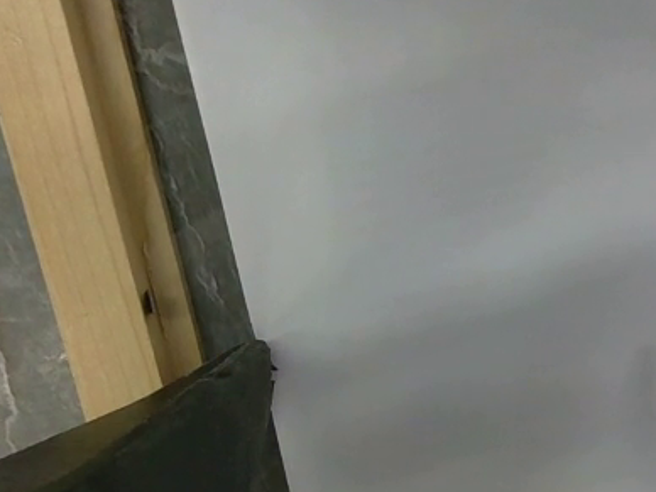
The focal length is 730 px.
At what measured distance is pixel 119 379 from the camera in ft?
0.479

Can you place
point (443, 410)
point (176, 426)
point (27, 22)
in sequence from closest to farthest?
point (176, 426) → point (27, 22) → point (443, 410)

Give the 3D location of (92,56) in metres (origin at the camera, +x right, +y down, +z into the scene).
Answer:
(-0.042, -0.035, 0.147)

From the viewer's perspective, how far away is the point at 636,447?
6.50 inches

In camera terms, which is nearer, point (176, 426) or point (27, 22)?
point (176, 426)

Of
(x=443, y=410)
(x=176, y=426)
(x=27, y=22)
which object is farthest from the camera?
(x=443, y=410)

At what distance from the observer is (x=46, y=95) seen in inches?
5.50

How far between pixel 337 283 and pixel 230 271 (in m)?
0.022

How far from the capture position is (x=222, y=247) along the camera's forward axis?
0.158 m

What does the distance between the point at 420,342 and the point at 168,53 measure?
78mm

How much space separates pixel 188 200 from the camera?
6.18 inches

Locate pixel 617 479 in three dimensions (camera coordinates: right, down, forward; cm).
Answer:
(7.0, 5.7, 16.6)

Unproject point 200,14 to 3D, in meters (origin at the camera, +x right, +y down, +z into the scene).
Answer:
(-0.024, -0.045, 0.151)

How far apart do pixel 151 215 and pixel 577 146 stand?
0.090m

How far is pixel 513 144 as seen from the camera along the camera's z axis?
155 mm

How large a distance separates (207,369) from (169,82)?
0.195 feet

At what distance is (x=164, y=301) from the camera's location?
0.506 ft

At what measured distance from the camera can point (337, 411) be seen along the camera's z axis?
0.162 m

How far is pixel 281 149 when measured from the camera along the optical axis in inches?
6.10

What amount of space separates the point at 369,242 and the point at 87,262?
0.054 metres

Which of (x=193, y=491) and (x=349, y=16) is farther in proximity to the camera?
(x=349, y=16)

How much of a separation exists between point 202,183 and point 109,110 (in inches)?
0.85
